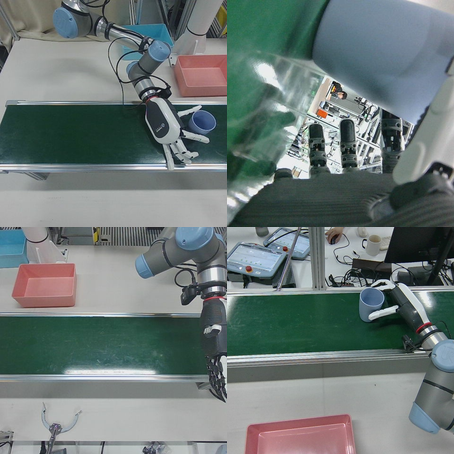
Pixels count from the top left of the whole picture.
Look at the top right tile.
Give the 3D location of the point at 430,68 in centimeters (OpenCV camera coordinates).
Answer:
(4.4, -2.2, 10.9)

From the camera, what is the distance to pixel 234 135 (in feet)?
0.254

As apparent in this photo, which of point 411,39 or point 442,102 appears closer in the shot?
point 442,102

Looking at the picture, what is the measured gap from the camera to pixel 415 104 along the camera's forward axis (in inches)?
4.67

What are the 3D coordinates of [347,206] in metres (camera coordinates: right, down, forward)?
(0.003, 0.034, 0.081)

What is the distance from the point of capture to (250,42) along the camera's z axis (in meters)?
0.059

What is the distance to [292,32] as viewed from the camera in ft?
0.285

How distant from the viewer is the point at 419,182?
0.069 metres

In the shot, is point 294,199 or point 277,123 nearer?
point 294,199

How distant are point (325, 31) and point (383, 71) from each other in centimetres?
3.8

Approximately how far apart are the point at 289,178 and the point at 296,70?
0.058m

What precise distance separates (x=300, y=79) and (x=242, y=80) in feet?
0.265

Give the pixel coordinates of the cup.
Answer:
[389, 56]

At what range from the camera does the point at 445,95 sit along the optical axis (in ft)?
0.242

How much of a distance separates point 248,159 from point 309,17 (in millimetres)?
75

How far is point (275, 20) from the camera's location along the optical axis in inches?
2.66

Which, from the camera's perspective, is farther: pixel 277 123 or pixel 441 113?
pixel 277 123

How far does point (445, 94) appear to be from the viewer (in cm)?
7.4
